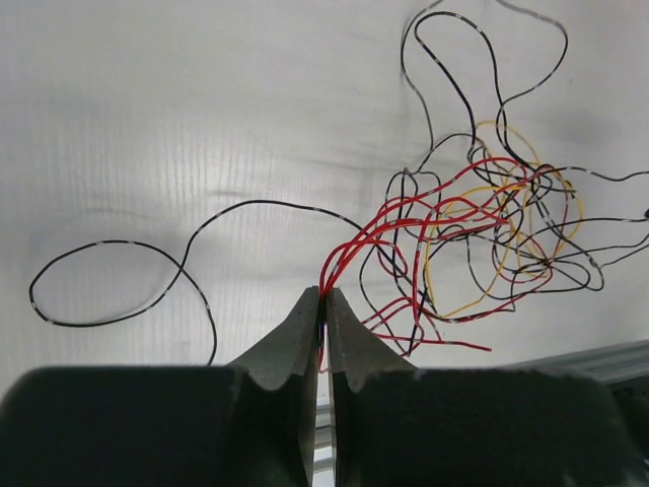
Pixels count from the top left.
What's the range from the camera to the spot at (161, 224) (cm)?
21.6
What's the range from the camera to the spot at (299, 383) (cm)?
6.5
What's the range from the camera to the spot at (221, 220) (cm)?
22.9
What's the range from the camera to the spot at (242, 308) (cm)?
24.4
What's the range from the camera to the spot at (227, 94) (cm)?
21.8
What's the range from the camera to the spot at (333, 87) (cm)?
24.3
